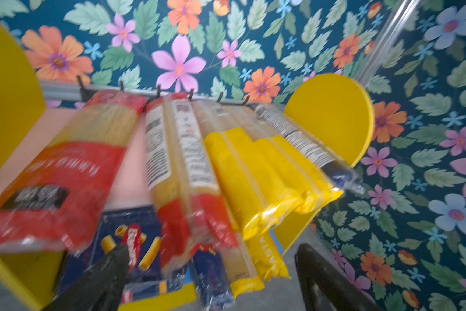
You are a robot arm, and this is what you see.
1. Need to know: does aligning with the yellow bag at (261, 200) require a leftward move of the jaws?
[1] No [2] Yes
[1]
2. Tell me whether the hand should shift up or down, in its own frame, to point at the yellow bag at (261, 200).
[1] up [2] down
[2]
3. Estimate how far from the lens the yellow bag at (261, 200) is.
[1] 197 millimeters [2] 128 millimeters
[1]
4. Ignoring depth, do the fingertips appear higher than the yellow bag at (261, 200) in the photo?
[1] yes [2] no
[2]
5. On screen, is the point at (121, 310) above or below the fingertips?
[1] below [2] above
[1]
